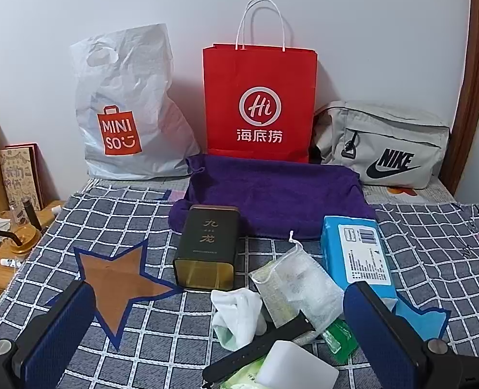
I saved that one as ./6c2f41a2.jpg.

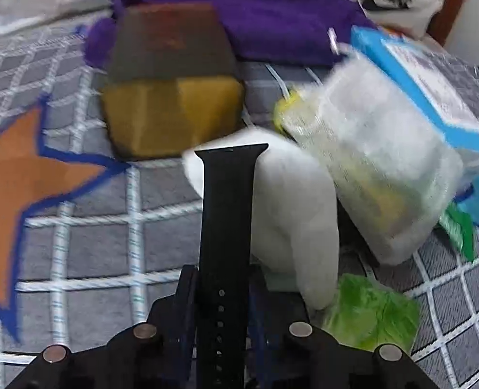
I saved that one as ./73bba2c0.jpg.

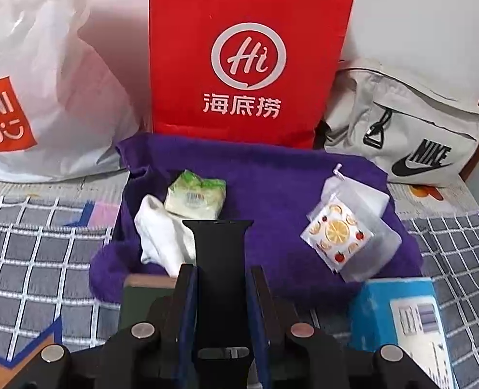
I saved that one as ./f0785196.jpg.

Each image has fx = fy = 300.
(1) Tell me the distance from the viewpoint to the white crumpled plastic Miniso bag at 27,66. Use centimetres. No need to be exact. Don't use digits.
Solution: Twenty centimetres
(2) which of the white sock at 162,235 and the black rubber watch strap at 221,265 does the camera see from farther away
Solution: The white sock
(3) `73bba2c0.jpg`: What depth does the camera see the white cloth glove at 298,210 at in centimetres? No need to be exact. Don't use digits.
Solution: Eleven centimetres
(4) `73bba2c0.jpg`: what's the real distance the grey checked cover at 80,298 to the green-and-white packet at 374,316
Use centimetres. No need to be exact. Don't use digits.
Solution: Fourteen centimetres
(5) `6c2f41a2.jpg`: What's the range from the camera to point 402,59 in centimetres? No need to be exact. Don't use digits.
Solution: Sixty-two centimetres
